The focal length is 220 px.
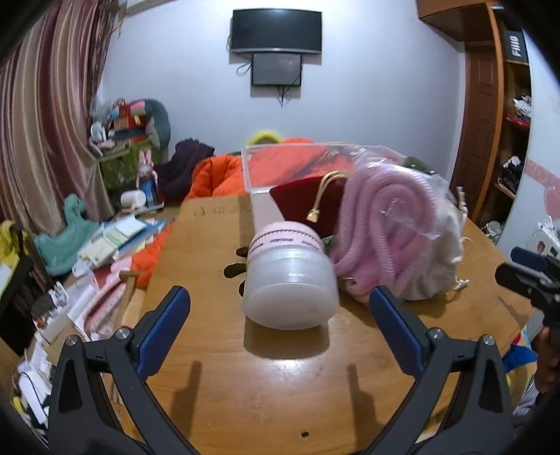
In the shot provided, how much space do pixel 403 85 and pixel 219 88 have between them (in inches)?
66.92

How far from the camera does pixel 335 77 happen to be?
4.837 feet

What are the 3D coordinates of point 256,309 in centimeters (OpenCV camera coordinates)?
(-1.5, 5.2, 12.7)

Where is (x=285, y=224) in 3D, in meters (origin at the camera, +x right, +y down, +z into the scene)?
(0.004, -0.001, 0.160)

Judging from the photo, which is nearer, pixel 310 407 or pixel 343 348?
pixel 310 407

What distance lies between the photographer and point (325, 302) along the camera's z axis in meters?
0.13

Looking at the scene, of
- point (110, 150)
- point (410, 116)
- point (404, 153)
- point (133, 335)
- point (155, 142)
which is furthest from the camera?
point (404, 153)

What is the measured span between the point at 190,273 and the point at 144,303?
58mm

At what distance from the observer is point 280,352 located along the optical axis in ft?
0.45

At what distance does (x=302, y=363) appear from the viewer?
0.13 m

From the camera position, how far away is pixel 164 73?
1314mm

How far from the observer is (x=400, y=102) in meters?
1.58

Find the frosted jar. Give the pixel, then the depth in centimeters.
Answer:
(291,280), 12.1 centimeters

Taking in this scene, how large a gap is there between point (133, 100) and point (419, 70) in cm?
275.8

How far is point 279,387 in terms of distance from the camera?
113mm

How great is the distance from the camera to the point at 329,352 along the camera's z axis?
13.5 cm

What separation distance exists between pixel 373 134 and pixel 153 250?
2.00 metres

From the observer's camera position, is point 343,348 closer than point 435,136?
Yes
